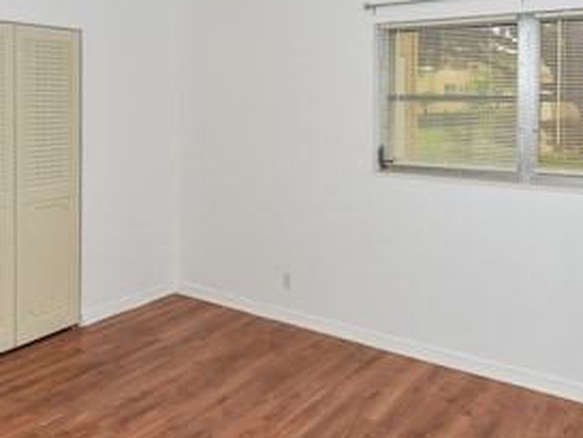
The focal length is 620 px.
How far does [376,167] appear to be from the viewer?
13.0ft

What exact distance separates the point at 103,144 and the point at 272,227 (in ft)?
4.40

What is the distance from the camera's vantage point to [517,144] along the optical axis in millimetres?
3410

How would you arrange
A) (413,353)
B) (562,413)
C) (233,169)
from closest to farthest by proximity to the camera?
(562,413) < (413,353) < (233,169)

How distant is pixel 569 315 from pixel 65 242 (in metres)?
3.17

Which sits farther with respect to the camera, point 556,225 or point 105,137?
point 105,137

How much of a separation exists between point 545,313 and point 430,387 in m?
0.75

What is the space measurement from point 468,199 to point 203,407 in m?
1.86

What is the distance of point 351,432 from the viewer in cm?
301

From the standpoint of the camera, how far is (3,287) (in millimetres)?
3917

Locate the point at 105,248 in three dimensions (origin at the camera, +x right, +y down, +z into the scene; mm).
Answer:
(-1346, 208, 4572)

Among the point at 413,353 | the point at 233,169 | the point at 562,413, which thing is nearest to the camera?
the point at 562,413

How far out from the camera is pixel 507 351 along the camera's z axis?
351cm

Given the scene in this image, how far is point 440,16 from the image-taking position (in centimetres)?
358

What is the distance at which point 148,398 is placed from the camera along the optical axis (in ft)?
11.0

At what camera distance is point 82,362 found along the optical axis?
151 inches

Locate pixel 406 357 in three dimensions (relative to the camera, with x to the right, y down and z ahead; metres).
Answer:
(0.72, 0.85, 3.88)

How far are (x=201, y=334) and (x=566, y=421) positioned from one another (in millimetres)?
2312

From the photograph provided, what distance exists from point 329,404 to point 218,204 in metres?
2.03

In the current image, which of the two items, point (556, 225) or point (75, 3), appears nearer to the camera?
point (556, 225)

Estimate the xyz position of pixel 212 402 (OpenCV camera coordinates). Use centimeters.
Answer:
(-41, 95, 331)

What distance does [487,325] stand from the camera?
3574 millimetres

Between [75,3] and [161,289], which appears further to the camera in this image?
[161,289]
